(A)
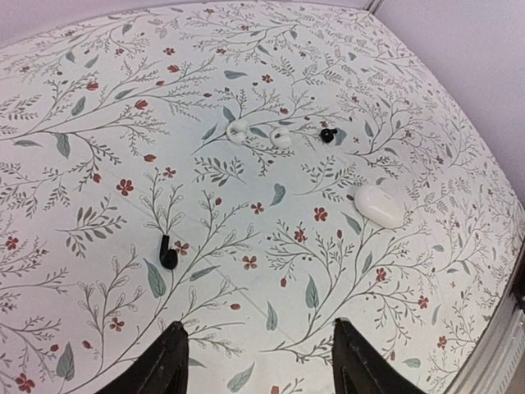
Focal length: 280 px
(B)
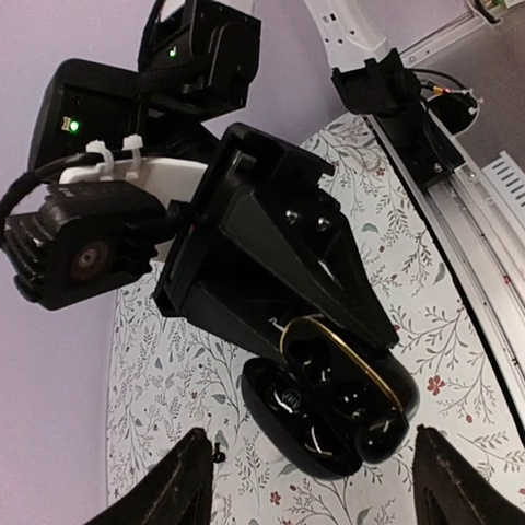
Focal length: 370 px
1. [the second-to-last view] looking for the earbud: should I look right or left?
left
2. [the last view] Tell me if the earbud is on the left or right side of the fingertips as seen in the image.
right
